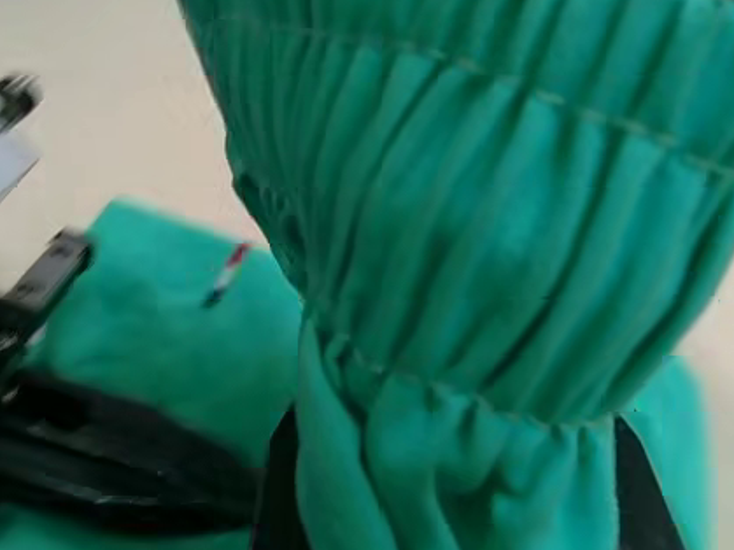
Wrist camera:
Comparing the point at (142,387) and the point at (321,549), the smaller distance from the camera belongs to the point at (321,549).
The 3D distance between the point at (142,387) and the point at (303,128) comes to 0.158 m.
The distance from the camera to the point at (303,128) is 0.061 m.
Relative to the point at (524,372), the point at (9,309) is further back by 0.125 m.
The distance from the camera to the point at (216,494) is 0.166 m.
